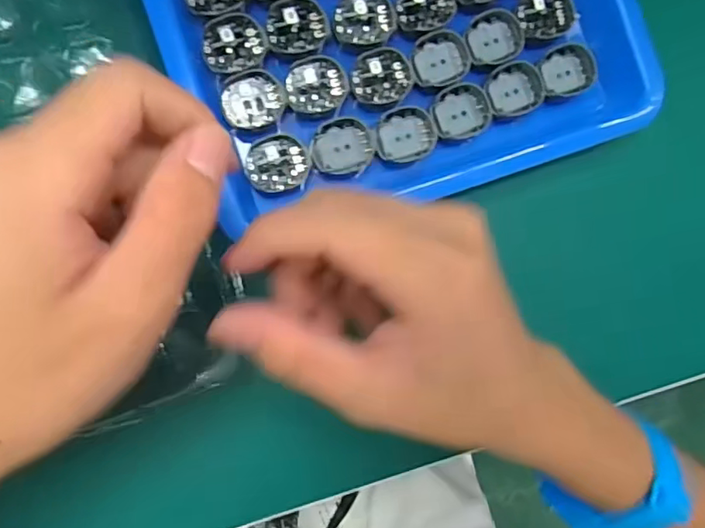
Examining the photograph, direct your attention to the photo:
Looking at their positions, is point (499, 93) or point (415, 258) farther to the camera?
point (499, 93)

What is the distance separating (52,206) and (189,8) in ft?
0.51

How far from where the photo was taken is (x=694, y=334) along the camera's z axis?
0.69 metres

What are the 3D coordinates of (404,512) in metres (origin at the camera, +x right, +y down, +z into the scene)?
(0.033, 0.160, 0.359)

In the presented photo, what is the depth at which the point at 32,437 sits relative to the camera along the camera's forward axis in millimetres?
141

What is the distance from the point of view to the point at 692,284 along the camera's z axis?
0.66 meters

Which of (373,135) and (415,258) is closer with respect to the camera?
(415,258)

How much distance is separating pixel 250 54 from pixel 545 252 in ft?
2.13

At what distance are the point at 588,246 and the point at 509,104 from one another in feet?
1.86

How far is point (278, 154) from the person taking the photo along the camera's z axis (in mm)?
251

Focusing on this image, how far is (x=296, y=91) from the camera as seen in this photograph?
254mm

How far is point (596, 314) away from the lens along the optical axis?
75.9 cm

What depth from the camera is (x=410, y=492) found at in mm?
362

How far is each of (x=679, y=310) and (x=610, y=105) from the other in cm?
50.2

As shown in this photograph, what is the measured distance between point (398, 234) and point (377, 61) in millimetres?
134

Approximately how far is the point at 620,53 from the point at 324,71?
143 millimetres

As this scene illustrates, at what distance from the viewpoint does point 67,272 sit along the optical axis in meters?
0.13

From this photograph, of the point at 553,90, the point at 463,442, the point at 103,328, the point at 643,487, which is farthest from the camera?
the point at 553,90

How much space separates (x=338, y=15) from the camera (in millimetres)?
257

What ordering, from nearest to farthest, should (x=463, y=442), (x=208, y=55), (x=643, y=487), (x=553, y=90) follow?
(x=463, y=442) < (x=643, y=487) < (x=208, y=55) < (x=553, y=90)

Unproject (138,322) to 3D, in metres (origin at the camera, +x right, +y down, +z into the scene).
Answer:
(-0.054, 0.015, 0.140)

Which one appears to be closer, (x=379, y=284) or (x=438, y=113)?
(x=379, y=284)

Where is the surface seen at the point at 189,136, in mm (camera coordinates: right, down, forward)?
(-43, -33, 146)
